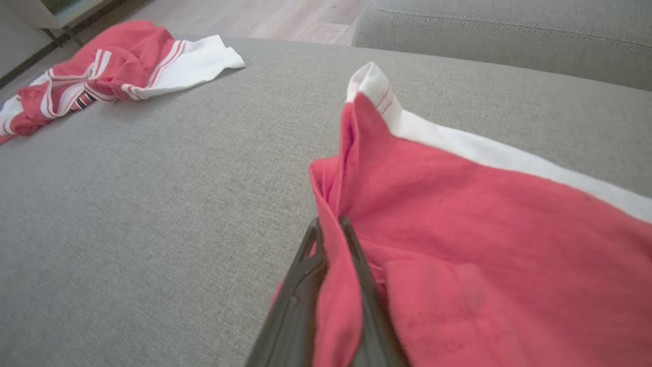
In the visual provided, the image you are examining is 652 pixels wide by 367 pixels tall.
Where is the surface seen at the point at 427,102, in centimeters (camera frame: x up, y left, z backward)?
(8.5, -8.5, -20.9)

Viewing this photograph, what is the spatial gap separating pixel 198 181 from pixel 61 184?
163mm

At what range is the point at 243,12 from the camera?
128.0cm

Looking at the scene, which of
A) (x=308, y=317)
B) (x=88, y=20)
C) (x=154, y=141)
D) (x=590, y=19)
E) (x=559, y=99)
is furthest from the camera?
(x=88, y=20)

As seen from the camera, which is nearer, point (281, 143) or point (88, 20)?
point (281, 143)

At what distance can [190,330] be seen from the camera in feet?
0.484

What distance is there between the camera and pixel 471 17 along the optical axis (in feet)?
1.175

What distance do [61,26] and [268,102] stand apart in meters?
1.946

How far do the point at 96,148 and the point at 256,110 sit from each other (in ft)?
0.586

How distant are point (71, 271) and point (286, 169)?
184 mm

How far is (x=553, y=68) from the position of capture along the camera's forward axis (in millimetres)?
339

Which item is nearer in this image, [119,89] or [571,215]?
[571,215]

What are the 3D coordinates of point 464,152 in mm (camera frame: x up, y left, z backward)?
(32, -86, -156)

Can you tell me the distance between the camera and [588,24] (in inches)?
12.00

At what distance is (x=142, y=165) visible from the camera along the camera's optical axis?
0.738ft

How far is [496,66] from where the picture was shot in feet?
0.763

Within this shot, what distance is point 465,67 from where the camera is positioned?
0.236 metres

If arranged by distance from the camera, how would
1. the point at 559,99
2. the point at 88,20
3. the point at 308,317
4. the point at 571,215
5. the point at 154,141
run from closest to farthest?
the point at 308,317 → the point at 571,215 → the point at 559,99 → the point at 154,141 → the point at 88,20

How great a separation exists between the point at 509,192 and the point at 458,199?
0.027m

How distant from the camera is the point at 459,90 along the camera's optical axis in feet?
0.701

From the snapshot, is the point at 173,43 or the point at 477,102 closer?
the point at 477,102

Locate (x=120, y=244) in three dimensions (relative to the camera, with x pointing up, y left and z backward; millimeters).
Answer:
(-31, 156, -187)

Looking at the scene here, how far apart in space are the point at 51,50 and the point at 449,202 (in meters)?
2.502
